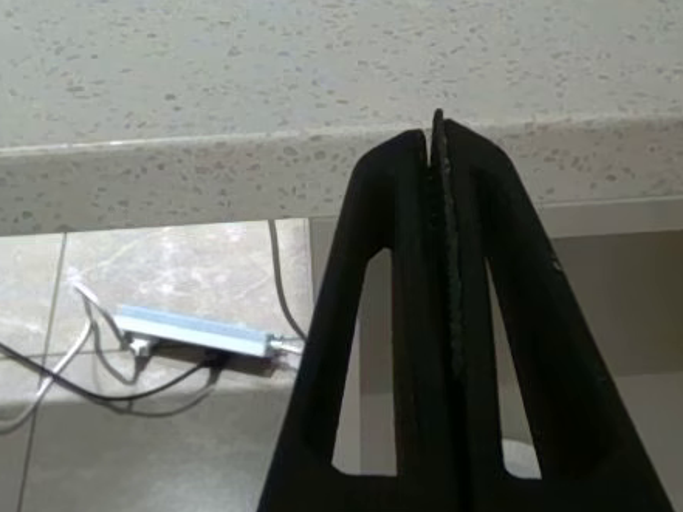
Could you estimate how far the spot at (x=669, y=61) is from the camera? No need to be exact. Around 14 inches
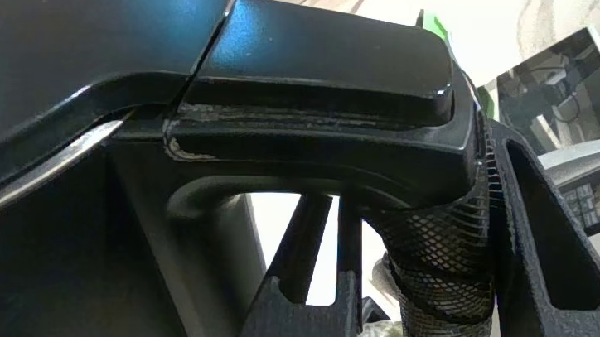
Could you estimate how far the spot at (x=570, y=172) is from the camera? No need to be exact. Around 22 inches
